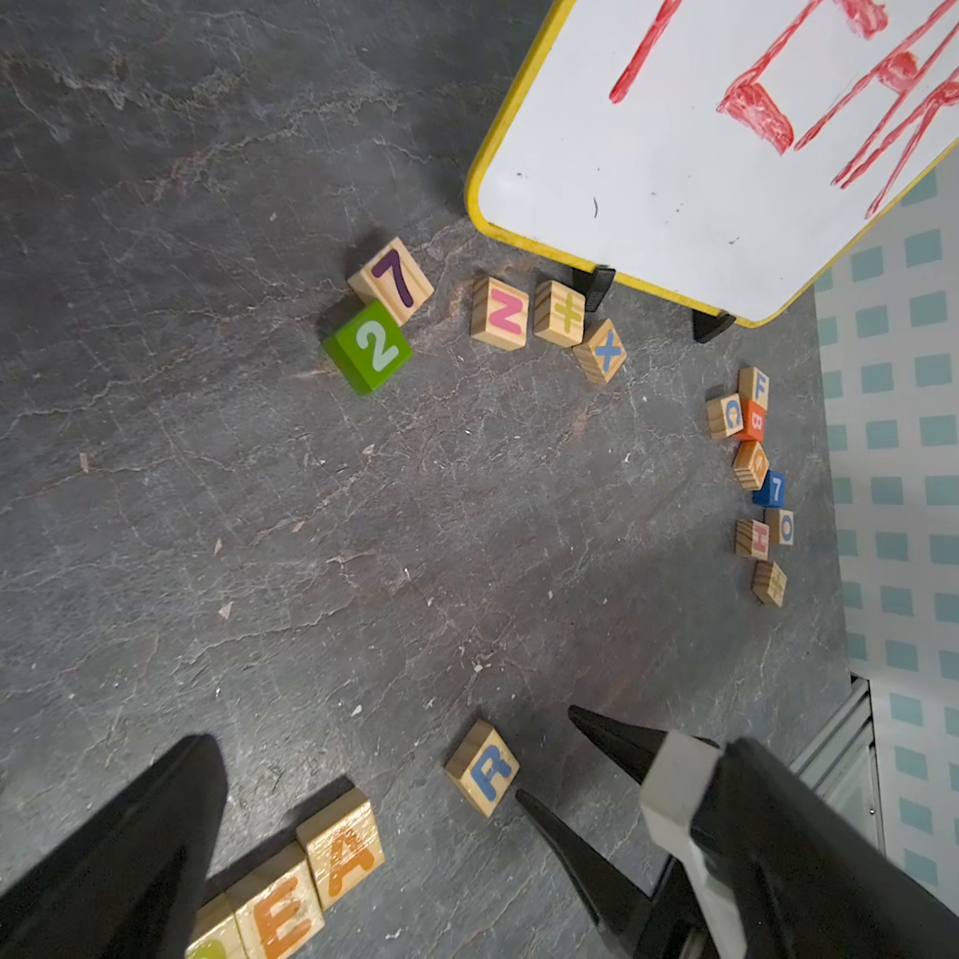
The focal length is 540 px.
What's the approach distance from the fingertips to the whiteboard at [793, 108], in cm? Around 28.2 cm forward.
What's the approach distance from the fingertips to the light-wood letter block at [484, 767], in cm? Around 11.8 cm forward.
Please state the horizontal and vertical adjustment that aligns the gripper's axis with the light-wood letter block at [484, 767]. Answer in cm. It's 0.9 cm right and 16.7 cm down in the gripper's frame.
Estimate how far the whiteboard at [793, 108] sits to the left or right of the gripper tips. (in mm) Approximately 179 mm right.
